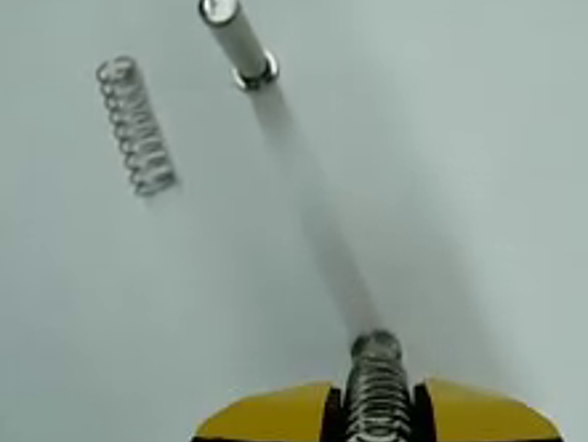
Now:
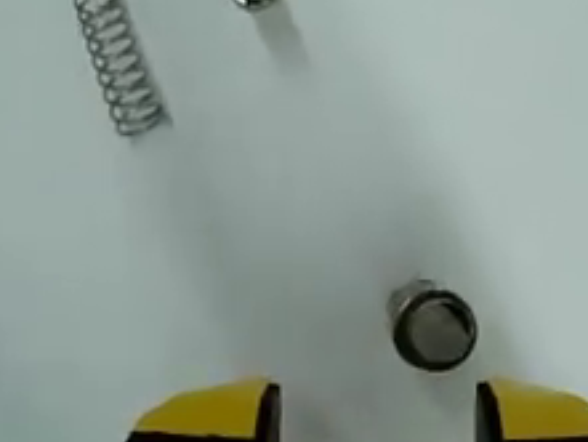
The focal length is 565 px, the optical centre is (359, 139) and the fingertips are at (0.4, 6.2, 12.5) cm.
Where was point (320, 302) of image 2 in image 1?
[314, 342]
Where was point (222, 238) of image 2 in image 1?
[228, 286]
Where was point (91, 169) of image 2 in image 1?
[110, 219]
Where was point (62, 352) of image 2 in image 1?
[89, 376]
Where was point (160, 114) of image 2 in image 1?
[171, 176]
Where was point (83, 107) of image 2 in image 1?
[103, 165]
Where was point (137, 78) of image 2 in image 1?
[152, 142]
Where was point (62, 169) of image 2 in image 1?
[87, 217]
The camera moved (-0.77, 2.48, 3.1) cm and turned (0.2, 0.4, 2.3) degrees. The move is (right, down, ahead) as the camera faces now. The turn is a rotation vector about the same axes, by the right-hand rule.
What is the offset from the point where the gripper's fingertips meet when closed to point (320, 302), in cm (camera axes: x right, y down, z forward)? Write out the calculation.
In image 1: (314, 342)
Lens distortion: too large to triangulate
Depth ~ 14.8 cm
Right of the camera = (x - centre x) * depth / focal length = (320 - 359) * 14.8 / 565 = -1.0 cm
Down from the camera = (y - centre y) * depth / focal length = (302 - 139) * 14.8 / 565 = 4.3 cm
Offset = (right, down, depth) - fingertips = (-1.0, 4.3, 14.8) - (0.4, 6.2, 12.5) = (-1.4, -1.9, 2.3) cm
Is that point where the fingertips would close? no
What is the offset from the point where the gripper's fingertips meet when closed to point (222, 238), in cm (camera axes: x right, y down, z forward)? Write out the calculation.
In image 1: (228, 286)
Lens distortion: too large to triangulate
Depth ~ 15.3 cm
Right of the camera = (x - centre x) * depth / focal length = (222 - 359) * 15.3 / 565 = -3.7 cm
Down from the camera = (y - centre y) * depth / focal length = (238 - 139) * 15.3 / 565 = 2.7 cm
Offset = (right, down, depth) - fingertips = (-3.7, 2.7, 15.3) - (0.4, 6.2, 12.5) = (-4.1, -3.5, 2.8) cm
Is that point where the fingertips would close? no
